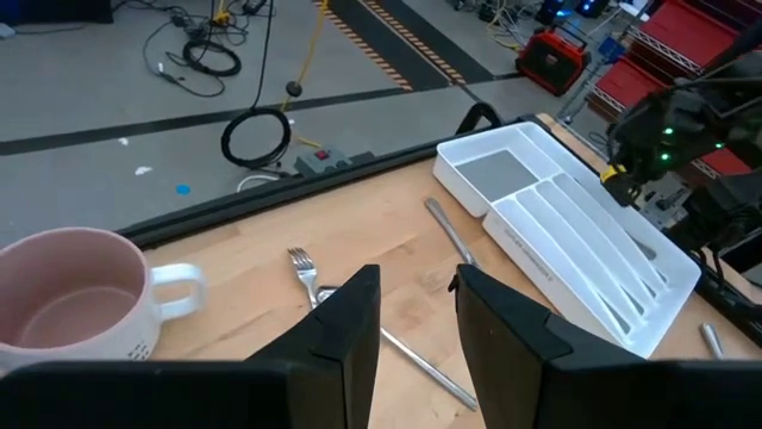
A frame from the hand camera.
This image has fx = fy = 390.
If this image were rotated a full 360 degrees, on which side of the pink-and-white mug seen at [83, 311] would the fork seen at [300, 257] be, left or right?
right

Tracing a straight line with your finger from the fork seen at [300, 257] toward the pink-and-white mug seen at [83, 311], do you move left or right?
left

